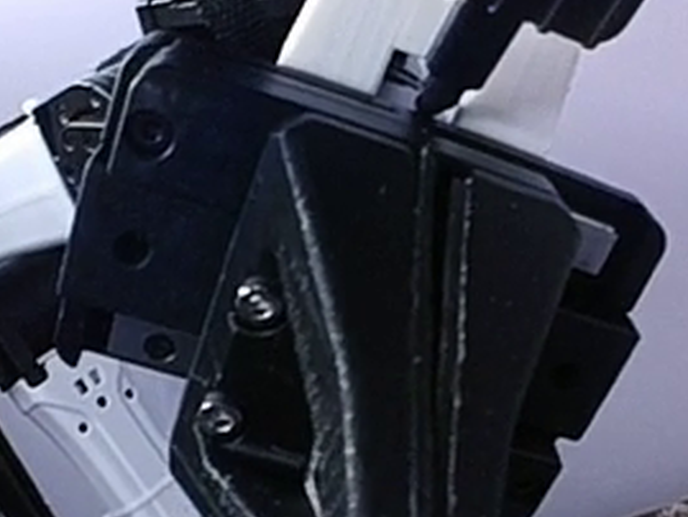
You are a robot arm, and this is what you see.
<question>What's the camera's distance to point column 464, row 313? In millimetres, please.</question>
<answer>Depth: 108 millimetres.</answer>
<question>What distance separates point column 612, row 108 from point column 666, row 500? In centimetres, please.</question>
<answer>Estimated: 34.7 centimetres.</answer>
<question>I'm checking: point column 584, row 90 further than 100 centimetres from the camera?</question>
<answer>no</answer>
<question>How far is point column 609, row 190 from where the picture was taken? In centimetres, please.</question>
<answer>That's 15.7 centimetres.</answer>
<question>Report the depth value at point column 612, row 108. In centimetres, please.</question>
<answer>It's 59.8 centimetres away.</answer>
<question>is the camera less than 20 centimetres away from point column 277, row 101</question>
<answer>yes</answer>
